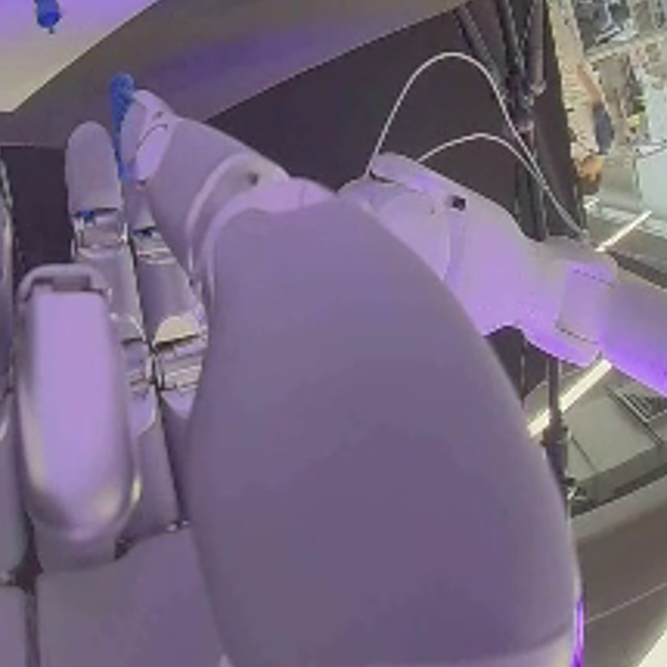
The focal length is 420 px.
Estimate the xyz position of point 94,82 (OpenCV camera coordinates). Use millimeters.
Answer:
(-228, -195, 330)

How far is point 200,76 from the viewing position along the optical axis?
45.8 centimetres

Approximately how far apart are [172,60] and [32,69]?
16.3 centimetres

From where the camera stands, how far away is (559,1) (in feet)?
7.582

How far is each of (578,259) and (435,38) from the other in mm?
396

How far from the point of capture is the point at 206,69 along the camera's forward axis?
449 mm

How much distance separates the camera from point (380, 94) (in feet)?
2.162

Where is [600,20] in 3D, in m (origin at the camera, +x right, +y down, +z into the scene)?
(2.060, -1.728, 2.443)

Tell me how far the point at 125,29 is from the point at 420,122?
530mm

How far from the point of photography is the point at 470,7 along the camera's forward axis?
628 millimetres

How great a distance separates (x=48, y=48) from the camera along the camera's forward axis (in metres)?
0.230

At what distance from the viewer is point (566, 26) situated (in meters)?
2.360

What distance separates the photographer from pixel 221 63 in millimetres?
452

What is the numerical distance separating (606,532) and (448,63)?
3.395 meters

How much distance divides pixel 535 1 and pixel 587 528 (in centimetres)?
336.3

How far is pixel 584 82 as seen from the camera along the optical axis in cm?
249.8

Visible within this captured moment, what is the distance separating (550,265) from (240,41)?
0.395 meters

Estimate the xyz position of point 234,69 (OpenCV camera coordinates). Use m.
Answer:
(-0.126, -0.281, 0.498)
